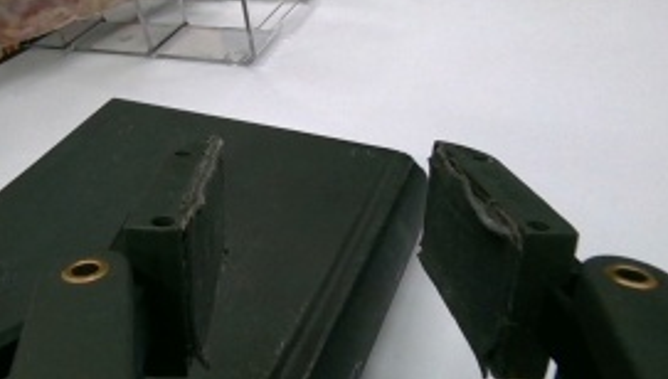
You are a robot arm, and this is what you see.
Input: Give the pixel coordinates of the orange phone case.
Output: Orange phone case not found
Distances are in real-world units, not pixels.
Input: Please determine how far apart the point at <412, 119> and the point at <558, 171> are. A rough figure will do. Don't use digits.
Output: Seven centimetres
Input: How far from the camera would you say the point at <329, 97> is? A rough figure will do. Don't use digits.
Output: Thirty centimetres
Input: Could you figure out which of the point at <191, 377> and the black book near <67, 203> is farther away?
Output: The black book near <67, 203>
